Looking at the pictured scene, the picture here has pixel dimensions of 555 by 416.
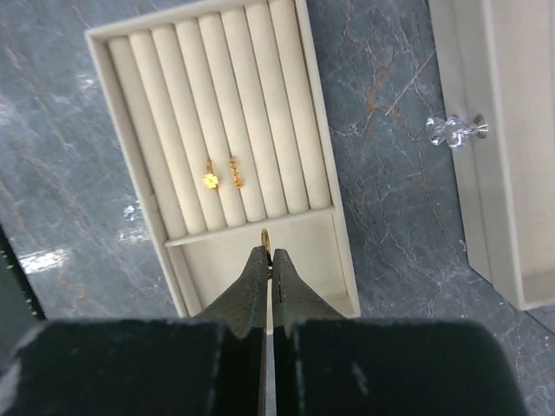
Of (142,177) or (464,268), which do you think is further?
(464,268)

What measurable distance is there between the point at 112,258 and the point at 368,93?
0.232 m

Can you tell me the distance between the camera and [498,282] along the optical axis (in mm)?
224

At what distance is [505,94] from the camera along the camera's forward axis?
7.66 inches

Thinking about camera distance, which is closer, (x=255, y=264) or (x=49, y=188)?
(x=255, y=264)

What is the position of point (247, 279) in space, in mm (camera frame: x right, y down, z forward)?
(-9, 22, 106)

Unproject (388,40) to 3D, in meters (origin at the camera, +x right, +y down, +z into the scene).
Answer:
(0.075, -0.114, 0.227)

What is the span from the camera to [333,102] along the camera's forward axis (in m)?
0.238

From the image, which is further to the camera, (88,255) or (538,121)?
(88,255)

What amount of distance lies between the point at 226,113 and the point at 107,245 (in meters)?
0.143

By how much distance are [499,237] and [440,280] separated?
78 mm

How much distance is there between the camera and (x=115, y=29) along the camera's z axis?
0.202 m

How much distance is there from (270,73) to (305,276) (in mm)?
153

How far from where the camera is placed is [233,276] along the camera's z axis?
270 mm

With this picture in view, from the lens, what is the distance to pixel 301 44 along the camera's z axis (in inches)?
8.51

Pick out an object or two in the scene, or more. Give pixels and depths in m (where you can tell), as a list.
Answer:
- slotted tray (286, 104): 0.225 m
- small gold ring (265, 234)

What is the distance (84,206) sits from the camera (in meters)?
0.259

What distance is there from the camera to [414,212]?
25.9cm
